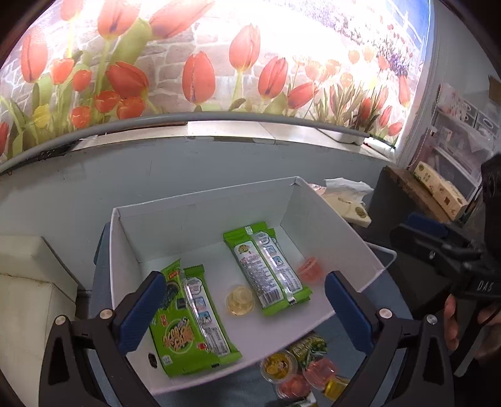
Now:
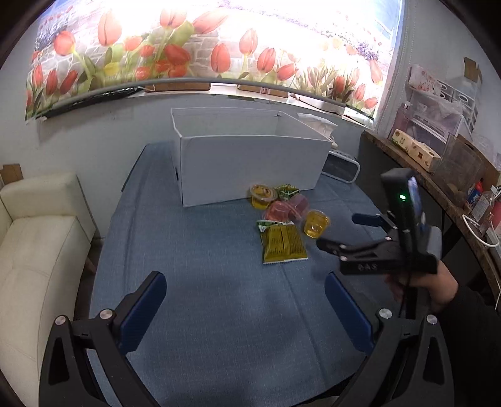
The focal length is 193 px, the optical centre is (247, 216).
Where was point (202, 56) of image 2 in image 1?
[167, 77]
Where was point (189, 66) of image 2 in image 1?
[149, 96]
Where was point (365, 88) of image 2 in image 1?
[391, 111]
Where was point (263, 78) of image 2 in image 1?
[267, 106]
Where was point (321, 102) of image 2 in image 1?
[341, 134]
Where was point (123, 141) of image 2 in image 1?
[82, 205]
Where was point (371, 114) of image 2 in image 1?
[394, 143]
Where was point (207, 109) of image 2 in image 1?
[177, 199]
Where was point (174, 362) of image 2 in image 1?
out of view
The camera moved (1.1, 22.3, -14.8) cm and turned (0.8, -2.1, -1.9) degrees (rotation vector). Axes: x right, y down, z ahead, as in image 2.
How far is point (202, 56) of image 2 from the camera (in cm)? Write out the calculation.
Same point in image 1: (167, 77)
Lens distortion: too large to triangulate
Depth: about 40.1 cm
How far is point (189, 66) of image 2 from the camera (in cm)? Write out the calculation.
Same point in image 1: (149, 96)
Lens distortion: too large to triangulate
Depth: about 41.3 cm
